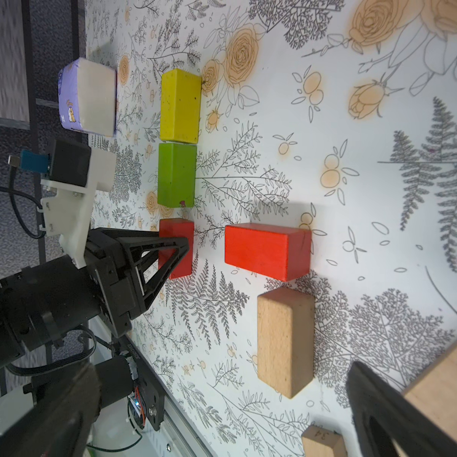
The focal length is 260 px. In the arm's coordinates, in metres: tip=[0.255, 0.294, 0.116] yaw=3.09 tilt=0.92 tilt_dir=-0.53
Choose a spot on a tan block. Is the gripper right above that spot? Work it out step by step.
Tan block: pixel (285, 305)
Where the gripper would land: (347, 305)
Error right in the picture ~ -0.027 m
Error up in the picture ~ -0.001 m
Picture right, in the arm's axes = (cos(yaw), sin(yaw)) = (cos(3.09), sin(3.09)) = (-0.999, 0.052)
Picture up, in the arm's axes = (-sin(yaw), cos(yaw)) = (-0.052, -0.999)
Move = error right * picture right + error up * picture up = -0.027 * (-0.999, 0.052) + (-0.001) * (-0.052, -0.999) = (0.027, 0.000) m
Goal = tip + move = (0.255, 0.294) + (0.027, 0.000) = (0.282, 0.294) m
Length of the move = sqrt(0.027**2 + 0.000**2) = 0.027 m
Lined up (within 0.02 m)? 0.027 >= 0.02, so no
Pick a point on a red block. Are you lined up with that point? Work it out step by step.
Red block: pixel (267, 250)
Where the gripper would land: (347, 305)
Error right in the picture ~ -0.042 m
Error up in the picture ~ 0.031 m
Picture right, in the arm's axes = (cos(yaw), sin(yaw)) = (cos(3.09), sin(3.09)) = (-0.999, 0.052)
Picture up, in the arm's axes = (-sin(yaw), cos(yaw)) = (-0.052, -0.999)
Move = error right * picture right + error up * picture up = -0.042 * (-0.999, 0.052) + 0.031 * (-0.052, -0.999) = (0.040, -0.033) m
Goal = tip + move = (0.255, 0.294) + (0.040, -0.033) = (0.295, 0.261) m
Length of the move = sqrt(0.040**2 + (-0.033)**2) = 0.052 m
Lined up (within 0.02 m)? 0.052 >= 0.02, so no
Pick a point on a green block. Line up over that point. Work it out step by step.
Green block: pixel (178, 156)
Where the gripper would land: (347, 305)
Error right in the picture ~ -0.160 m
Error up in the picture ~ 0.105 m
Picture right, in the arm's axes = (cos(yaw), sin(yaw)) = (cos(3.09), sin(3.09)) = (-0.999, 0.052)
Picture up, in the arm's axes = (-sin(yaw), cos(yaw)) = (-0.052, -0.999)
Move = error right * picture right + error up * picture up = -0.160 * (-0.999, 0.052) + 0.105 * (-0.052, -0.999) = (0.154, -0.113) m
Goal = tip + move = (0.255, 0.294) + (0.154, -0.113) = (0.409, 0.181) m
Length of the move = sqrt(0.154**2 + (-0.113)**2) = 0.191 m
Lined up to begin with (within 0.02 m)? 0.191 >= 0.02, so no
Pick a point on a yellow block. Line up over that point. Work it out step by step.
Yellow block: pixel (178, 122)
Where the gripper would land: (347, 305)
Error right in the picture ~ -0.154 m
Error up in the picture ~ 0.133 m
Picture right, in the arm's axes = (cos(yaw), sin(yaw)) = (cos(3.09), sin(3.09)) = (-0.999, 0.052)
Picture up, in the arm's axes = (-sin(yaw), cos(yaw)) = (-0.052, -0.999)
Move = error right * picture right + error up * picture up = -0.154 * (-0.999, 0.052) + 0.133 * (-0.052, -0.999) = (0.147, -0.141) m
Goal = tip + move = (0.255, 0.294) + (0.147, -0.141) = (0.402, 0.153) m
Length of the move = sqrt(0.147**2 + (-0.141)**2) = 0.204 m
Lined up to begin with (within 0.02 m)? 0.204 >= 0.02, so no
